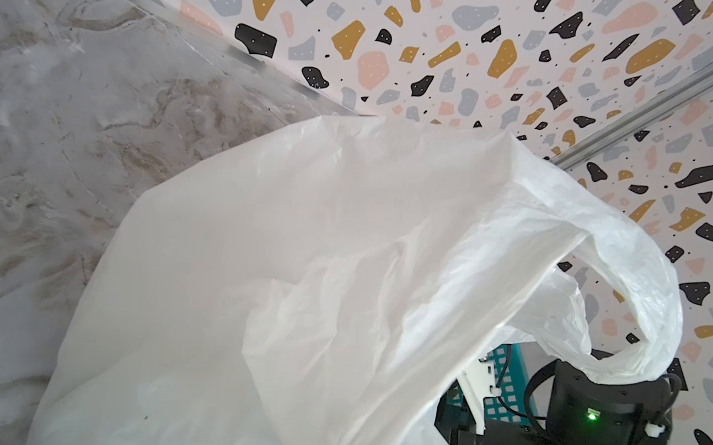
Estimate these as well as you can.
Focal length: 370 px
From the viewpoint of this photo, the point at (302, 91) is 57.5 cm away.
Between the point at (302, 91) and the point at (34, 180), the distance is 36.6 cm.
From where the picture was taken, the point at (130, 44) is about 40.2 cm away.
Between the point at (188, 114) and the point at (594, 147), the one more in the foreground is the point at (188, 114).
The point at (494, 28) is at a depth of 58.1 cm.
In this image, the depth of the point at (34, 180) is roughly 28.7 cm.
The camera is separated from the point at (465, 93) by 67.4 cm.
